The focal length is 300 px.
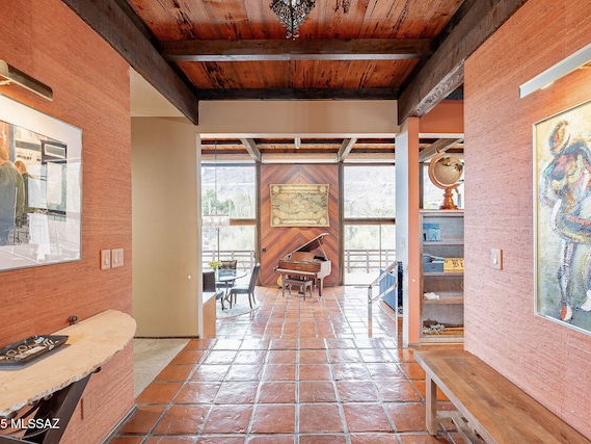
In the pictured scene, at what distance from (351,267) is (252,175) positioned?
3621 mm

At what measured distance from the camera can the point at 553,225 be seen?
55.2 inches

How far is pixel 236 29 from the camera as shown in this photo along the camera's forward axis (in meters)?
2.58

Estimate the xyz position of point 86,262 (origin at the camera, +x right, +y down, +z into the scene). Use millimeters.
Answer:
(-1298, 252, 1886)

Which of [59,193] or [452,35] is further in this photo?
[452,35]

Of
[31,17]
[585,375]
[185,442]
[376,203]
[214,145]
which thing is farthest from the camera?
[376,203]

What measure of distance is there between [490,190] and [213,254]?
702 centimetres

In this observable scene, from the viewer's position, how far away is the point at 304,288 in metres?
6.52

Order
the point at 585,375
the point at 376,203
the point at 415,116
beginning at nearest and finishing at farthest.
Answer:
1. the point at 585,375
2. the point at 415,116
3. the point at 376,203

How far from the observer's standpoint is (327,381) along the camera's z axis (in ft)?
9.17

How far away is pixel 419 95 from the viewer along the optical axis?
10.1ft

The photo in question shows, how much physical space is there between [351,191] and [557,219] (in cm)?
658

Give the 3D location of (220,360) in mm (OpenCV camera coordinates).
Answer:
(-816, 1508, 3282)

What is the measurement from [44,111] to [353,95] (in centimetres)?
323

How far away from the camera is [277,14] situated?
201cm

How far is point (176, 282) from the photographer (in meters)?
3.91

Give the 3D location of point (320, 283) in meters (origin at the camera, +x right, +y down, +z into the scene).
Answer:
(0.54, 1.32, 6.46)

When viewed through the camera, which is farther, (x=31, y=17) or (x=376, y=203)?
(x=376, y=203)

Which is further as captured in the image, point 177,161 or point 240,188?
point 240,188

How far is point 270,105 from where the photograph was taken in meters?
3.85

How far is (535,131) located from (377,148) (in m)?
5.65

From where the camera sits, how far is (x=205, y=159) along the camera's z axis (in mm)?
7569

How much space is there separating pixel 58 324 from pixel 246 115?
301cm
